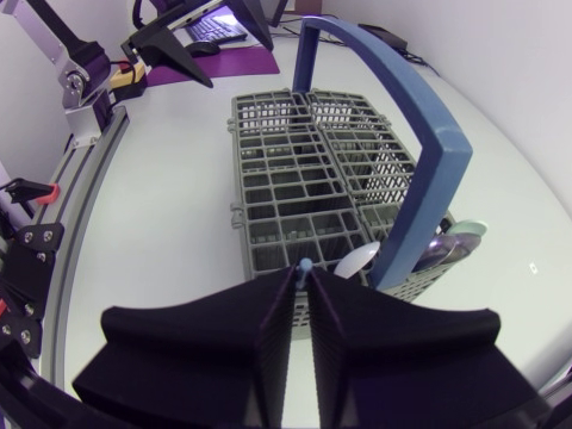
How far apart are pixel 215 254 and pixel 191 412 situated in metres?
0.258

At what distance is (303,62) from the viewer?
0.769ft

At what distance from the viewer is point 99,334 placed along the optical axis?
8.27 inches

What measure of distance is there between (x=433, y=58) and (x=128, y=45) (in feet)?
3.124

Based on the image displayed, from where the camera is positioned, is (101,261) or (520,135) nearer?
(101,261)

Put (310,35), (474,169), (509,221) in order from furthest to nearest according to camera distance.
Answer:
1. (474,169)
2. (509,221)
3. (310,35)

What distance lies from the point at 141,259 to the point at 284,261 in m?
0.205

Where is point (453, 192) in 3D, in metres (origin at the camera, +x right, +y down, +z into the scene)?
(0.063, -0.008, 0.089)

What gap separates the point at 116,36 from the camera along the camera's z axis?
171.5 cm

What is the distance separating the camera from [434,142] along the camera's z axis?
0.080 meters

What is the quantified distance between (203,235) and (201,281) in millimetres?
58

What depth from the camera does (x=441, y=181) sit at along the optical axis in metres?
0.085

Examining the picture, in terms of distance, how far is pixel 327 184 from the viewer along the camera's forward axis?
17.6cm

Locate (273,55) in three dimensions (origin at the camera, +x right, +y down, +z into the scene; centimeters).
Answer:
(-4.3, -45.6, 68.4)

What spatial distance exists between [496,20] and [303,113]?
2.341 ft

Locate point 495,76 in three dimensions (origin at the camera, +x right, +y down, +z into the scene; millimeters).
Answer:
(569, -374, 505)

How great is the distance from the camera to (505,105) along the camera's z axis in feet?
1.633

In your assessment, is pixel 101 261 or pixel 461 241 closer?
pixel 461 241

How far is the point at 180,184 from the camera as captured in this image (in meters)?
0.344

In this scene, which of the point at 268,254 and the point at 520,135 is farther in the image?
the point at 520,135

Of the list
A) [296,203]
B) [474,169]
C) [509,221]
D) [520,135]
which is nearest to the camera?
[296,203]

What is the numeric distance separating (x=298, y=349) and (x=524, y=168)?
613mm

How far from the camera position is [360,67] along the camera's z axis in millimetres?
669
